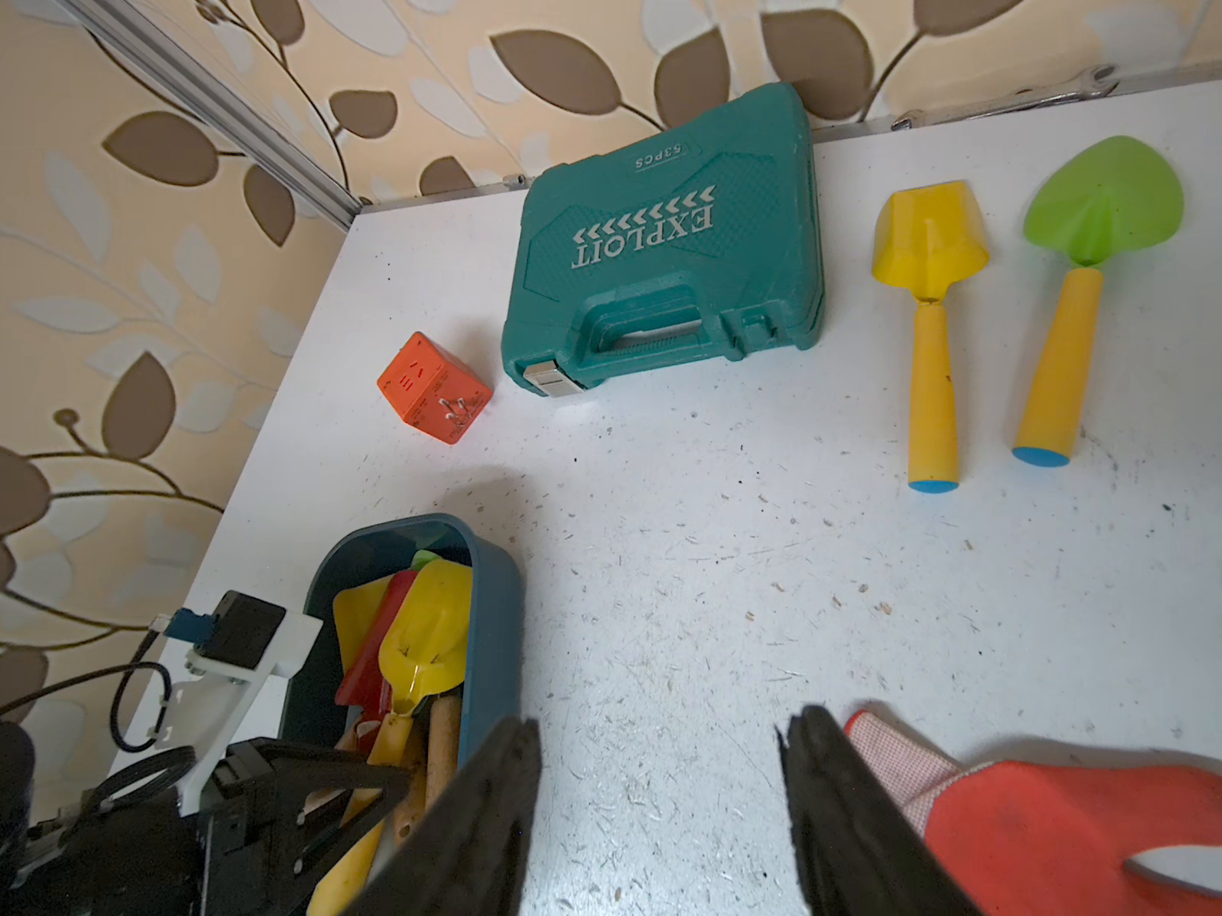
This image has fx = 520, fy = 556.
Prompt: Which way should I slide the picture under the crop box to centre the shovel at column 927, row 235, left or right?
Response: left

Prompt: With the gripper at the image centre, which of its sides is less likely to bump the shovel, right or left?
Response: left

